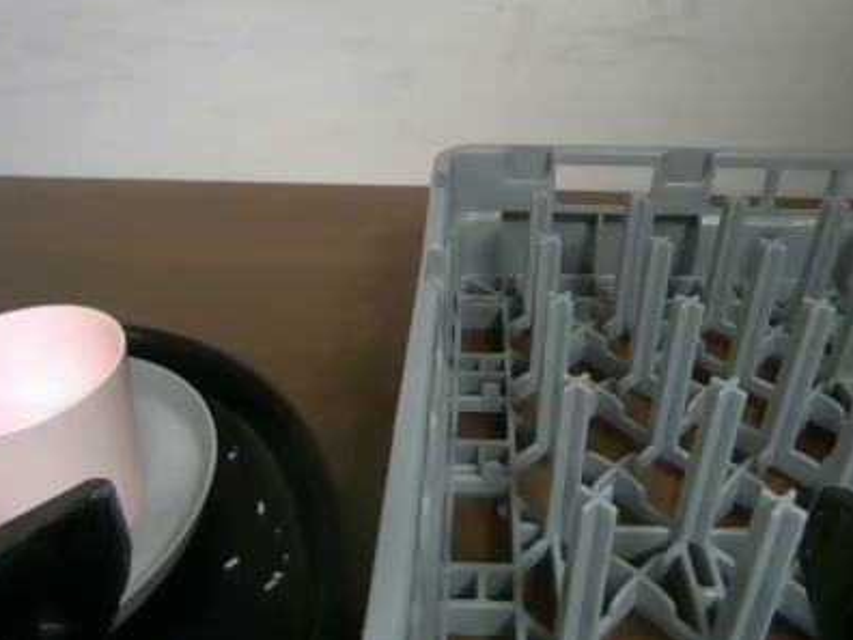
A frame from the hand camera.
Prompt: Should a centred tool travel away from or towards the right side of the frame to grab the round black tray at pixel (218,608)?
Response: away from

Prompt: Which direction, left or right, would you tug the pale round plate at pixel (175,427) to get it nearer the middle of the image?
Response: right

